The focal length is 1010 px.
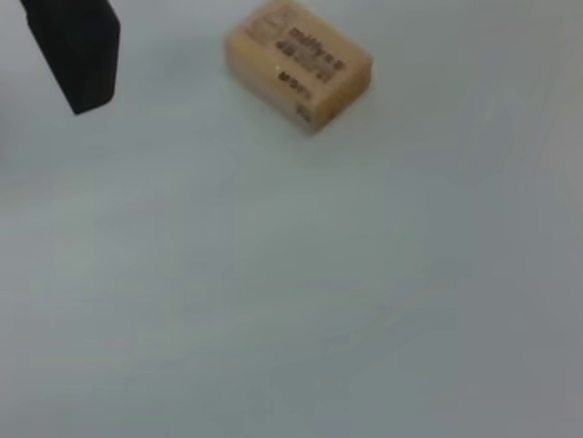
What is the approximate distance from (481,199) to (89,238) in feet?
0.312

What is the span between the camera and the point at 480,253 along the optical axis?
23.9 cm

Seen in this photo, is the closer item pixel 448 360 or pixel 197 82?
pixel 448 360

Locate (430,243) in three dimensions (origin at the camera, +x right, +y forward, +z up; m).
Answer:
(0.033, 0.240, -0.006)

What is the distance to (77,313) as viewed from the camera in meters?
0.234

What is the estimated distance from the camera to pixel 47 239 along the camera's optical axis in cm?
24.3

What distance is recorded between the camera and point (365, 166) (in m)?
0.251

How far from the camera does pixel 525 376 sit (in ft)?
0.733

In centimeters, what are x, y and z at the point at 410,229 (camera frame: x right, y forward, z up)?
(2.8, 24.2, -0.3)

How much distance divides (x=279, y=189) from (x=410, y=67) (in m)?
0.049

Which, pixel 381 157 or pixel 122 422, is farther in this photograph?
pixel 381 157

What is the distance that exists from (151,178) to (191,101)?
2.5cm

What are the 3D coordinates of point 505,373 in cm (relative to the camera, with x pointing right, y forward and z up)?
(4.7, 22.4, -3.4)

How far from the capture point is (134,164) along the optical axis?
0.831 feet

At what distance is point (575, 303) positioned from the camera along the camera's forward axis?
9.12 inches

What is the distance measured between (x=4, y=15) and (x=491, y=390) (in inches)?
6.45

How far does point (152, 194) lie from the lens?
249mm

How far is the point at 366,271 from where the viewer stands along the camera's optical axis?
0.237 meters

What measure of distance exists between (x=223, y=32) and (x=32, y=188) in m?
0.066

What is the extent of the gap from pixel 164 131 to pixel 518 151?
8.9 centimetres

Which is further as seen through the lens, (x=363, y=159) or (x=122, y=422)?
(x=363, y=159)
